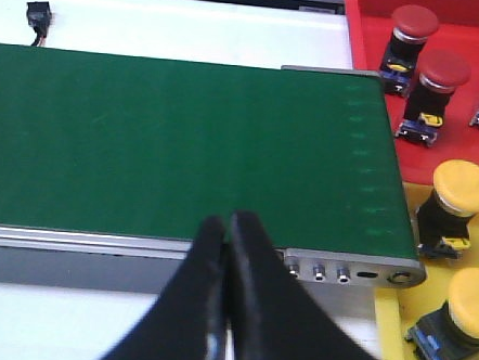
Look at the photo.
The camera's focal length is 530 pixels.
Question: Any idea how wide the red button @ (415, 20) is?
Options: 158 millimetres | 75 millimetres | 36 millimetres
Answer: 36 millimetres

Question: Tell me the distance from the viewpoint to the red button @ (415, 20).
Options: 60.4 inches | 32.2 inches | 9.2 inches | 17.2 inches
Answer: 17.2 inches

